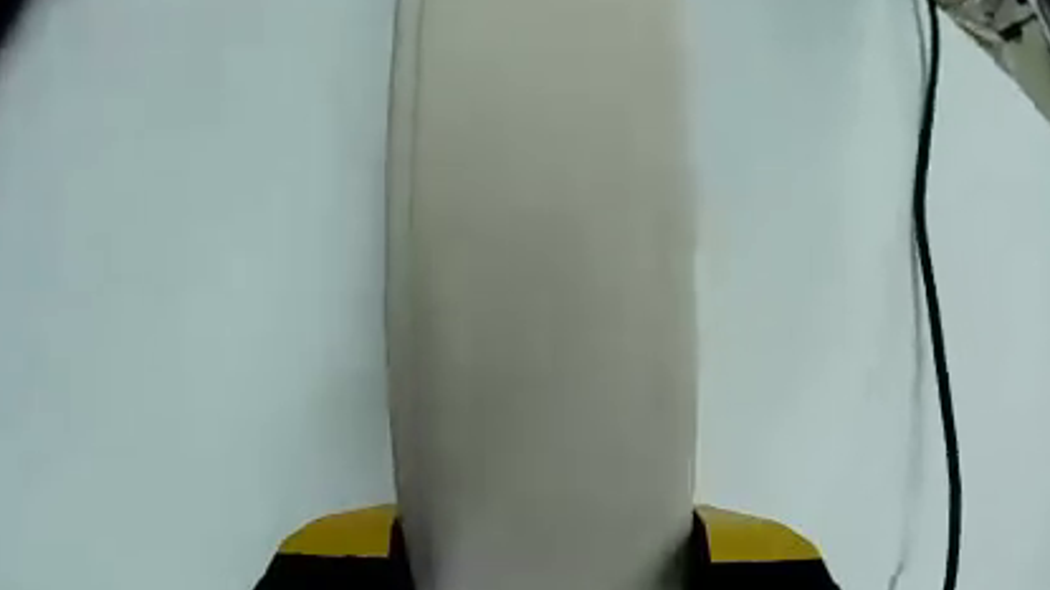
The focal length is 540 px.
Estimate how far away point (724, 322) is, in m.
0.212
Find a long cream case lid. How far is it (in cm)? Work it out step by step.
Pixel: (535, 267)
Edges: (385, 308), (694, 308)
Size in the image = 694 - 385 = 309 px
Physical size ≈ 5.7 cm
Depth = focal length · physical size / size in the image = 540 · 5.7 / 309 = 10.0 cm
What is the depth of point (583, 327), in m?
0.096
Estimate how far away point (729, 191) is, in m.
0.224
